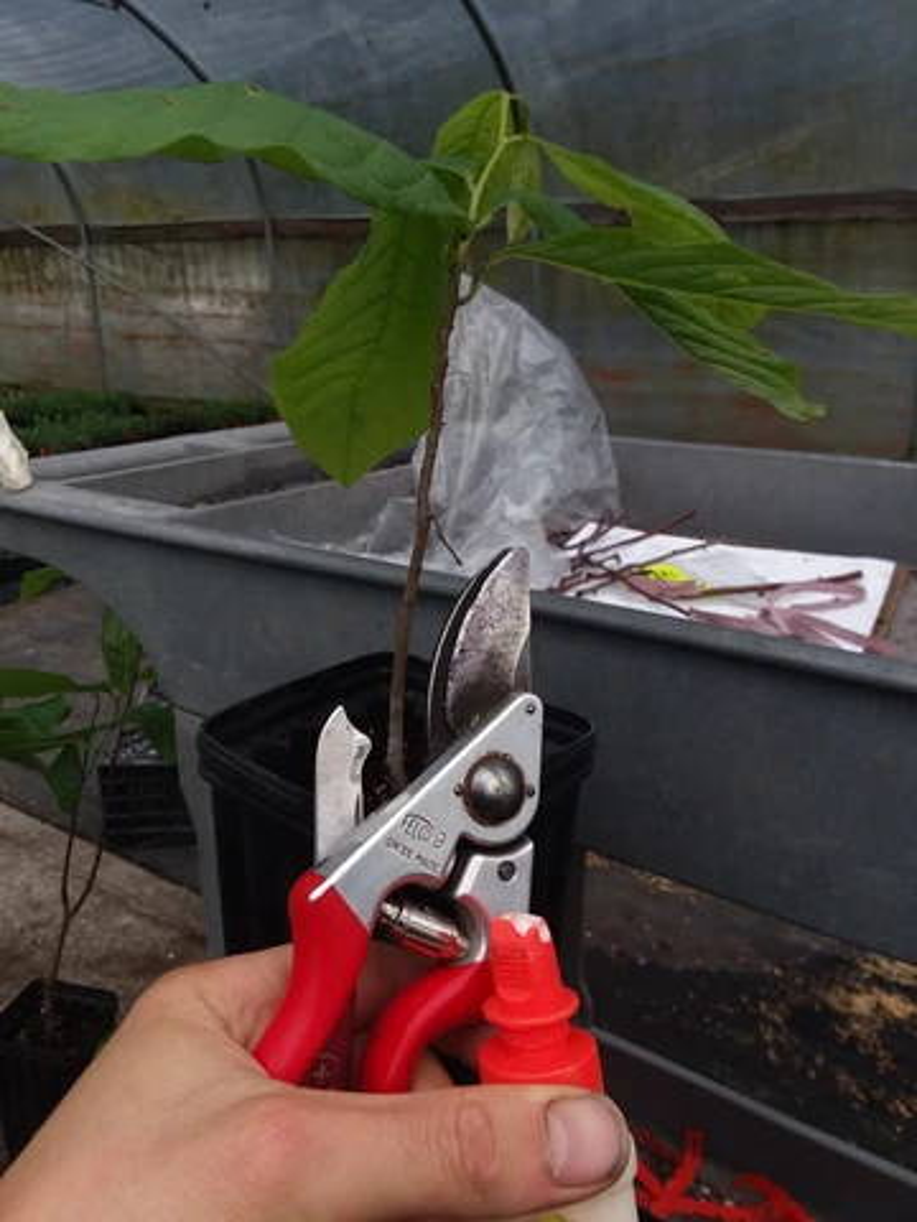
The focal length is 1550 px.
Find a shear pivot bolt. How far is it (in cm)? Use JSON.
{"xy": [492, 790], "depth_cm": 43.7}
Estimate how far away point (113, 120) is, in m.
0.387
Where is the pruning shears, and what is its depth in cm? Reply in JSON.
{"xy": [419, 849], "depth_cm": 42.3}
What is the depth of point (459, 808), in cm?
43.3
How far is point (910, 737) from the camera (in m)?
0.488
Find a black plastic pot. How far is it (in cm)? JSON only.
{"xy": [281, 793], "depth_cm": 49.4}
